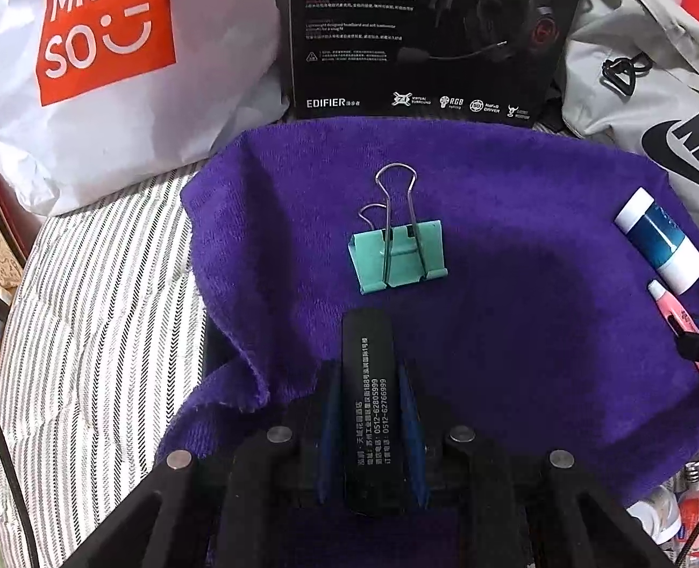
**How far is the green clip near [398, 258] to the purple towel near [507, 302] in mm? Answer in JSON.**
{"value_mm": 58}

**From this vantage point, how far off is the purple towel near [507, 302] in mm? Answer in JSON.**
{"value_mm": 145}

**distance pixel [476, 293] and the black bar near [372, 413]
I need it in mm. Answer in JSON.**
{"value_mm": 77}

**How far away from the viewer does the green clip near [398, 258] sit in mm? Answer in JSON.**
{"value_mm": 144}

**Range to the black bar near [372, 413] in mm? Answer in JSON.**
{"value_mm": 109}

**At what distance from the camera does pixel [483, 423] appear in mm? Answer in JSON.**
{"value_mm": 116}

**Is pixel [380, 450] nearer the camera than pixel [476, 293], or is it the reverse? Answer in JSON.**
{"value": "pixel [380, 450]"}

